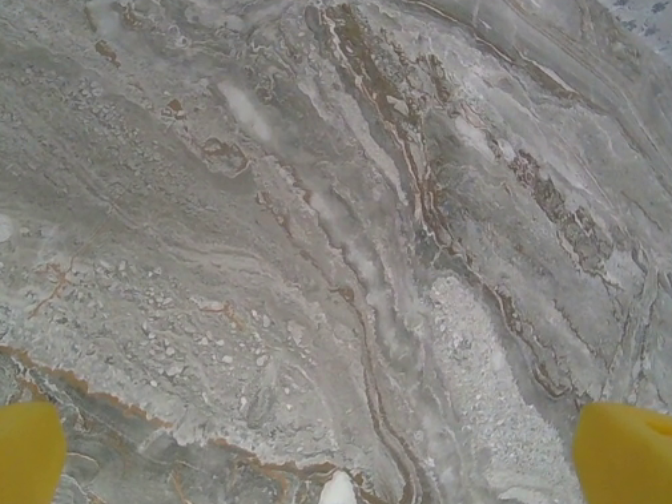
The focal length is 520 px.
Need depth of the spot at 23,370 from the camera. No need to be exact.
17 cm.

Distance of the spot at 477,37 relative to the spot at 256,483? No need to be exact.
30 cm.

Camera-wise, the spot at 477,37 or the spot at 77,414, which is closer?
The spot at 77,414.

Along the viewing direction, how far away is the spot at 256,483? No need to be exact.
22 cm.

